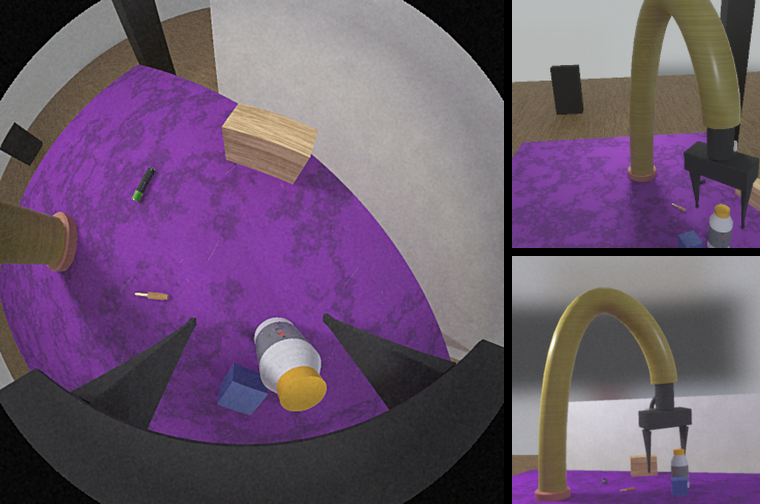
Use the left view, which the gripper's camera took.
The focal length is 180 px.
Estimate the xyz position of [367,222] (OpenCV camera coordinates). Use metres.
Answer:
(0.146, -0.037, 0.199)

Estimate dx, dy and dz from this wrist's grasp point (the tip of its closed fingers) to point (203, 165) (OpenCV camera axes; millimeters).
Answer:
(-64, -159, 53)

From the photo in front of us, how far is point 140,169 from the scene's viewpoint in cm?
18.9

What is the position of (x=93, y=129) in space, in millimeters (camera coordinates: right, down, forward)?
(-294, -228, 190)

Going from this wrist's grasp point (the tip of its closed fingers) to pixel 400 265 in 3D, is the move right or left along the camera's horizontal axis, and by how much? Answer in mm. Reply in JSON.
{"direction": "right", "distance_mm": 204}

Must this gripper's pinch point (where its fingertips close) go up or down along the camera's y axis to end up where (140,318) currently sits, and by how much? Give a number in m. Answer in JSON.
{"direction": "down", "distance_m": 0.021}

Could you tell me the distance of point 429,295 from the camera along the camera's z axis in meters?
0.479

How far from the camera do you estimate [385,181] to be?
367 mm

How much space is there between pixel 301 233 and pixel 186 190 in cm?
13.8

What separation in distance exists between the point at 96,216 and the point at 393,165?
1.927 ft

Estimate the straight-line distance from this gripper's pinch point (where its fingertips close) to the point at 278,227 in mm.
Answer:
101

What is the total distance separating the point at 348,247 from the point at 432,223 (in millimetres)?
390

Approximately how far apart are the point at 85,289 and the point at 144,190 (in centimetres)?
16.0

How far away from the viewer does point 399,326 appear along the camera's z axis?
0.192 m

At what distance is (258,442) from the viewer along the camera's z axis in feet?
0.554

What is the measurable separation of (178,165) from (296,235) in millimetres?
163

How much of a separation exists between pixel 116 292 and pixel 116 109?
0.323m

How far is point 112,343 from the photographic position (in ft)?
0.560

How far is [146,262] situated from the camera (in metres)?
0.182

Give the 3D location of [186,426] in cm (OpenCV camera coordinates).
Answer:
(-9.5, 25.5, 16.6)

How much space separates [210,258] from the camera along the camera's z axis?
0.186m

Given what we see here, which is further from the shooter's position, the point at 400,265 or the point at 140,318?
the point at 400,265

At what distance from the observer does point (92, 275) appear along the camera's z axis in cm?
17.6
